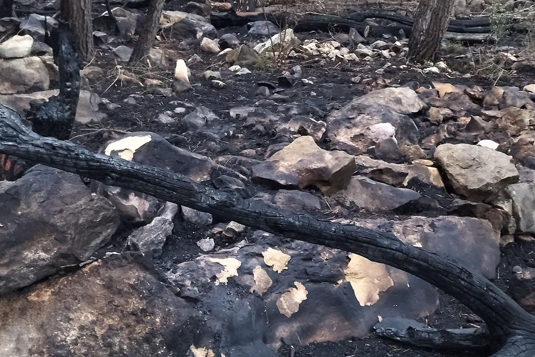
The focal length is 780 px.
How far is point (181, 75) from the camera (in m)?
7.137
